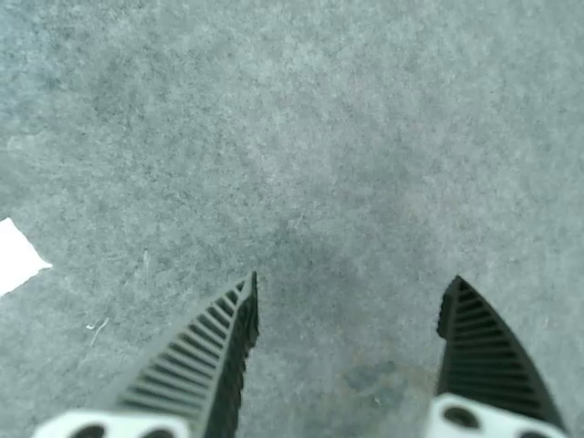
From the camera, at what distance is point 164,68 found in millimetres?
164

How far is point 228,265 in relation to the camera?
176 mm

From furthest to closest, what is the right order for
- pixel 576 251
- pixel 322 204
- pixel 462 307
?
1. pixel 576 251
2. pixel 322 204
3. pixel 462 307

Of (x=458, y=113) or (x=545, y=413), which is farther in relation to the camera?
(x=458, y=113)

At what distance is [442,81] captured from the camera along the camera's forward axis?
200 millimetres

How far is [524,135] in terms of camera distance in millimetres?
217

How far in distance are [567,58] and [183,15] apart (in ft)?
0.658

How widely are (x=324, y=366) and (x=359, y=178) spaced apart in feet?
0.292

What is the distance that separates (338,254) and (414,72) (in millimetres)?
93

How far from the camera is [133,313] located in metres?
0.166

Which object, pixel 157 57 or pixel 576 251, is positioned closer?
pixel 157 57

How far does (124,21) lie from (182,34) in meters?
0.022

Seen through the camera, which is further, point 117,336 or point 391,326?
point 391,326

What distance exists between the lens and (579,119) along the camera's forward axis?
227mm

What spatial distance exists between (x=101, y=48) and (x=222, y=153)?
0.059 metres

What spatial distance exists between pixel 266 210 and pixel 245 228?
1.2 centimetres

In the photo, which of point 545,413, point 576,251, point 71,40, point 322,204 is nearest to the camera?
point 545,413

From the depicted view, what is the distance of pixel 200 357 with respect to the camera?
0.091m

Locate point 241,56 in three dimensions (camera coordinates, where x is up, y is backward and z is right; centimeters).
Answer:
(6.8, -17.2, -2.1)

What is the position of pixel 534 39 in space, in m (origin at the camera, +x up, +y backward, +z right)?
(0.094, -0.215, 0.127)

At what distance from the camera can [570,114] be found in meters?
0.225

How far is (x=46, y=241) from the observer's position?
0.511 feet

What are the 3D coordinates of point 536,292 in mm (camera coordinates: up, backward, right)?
(-39, -225, 134)
